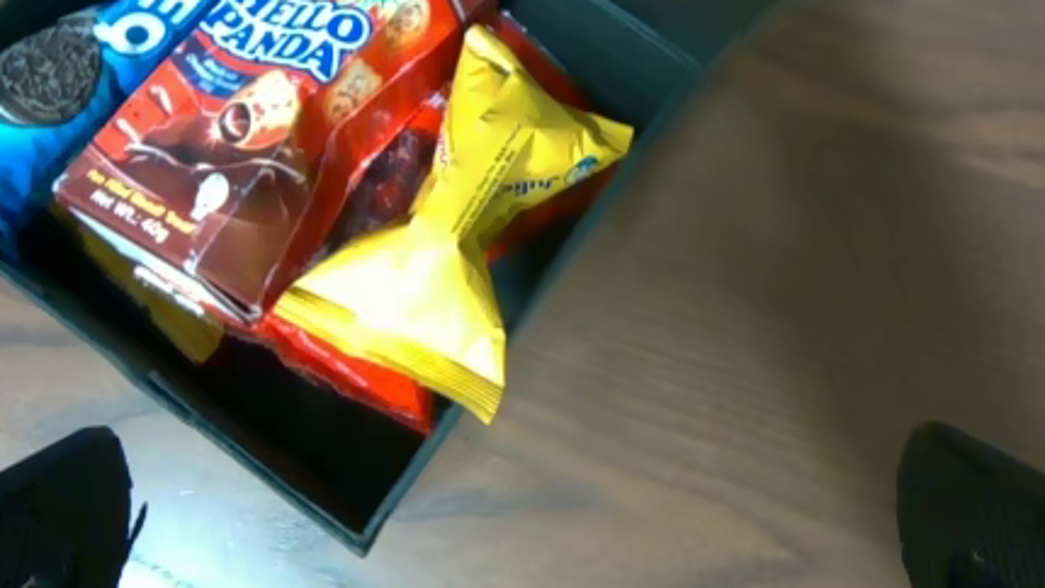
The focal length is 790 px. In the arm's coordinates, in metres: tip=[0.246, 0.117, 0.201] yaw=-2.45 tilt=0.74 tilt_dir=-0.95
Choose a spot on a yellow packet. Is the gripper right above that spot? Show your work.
Yellow packet: at (397, 300)
Going straight down, the gripper lands at: (468, 461)
Error right in the picture ≈ -0.022 m
Error up in the picture ≈ 0.043 m
Picture right, in the arm's axes = (cos(yaw), sin(yaw)) = (cos(-2.45), sin(-2.45)) = (-0.770, -0.638)
Picture up, in the arm's axes = (-sin(yaw), cos(yaw)) = (0.638, -0.770)
Move = error right · picture right + error up · picture up = -0.022 · (-0.770, -0.638) + 0.043 · (0.638, -0.770) = (0.044, -0.019) m
New position = tip + move = (0.246, 0.117) + (0.044, -0.019) = (0.290, 0.098) m
Length of the move = √(0.044² + (-0.019)²) = 0.048 m
Lined up (within 0.02 m)? 0.048 ≥ 0.02, so no
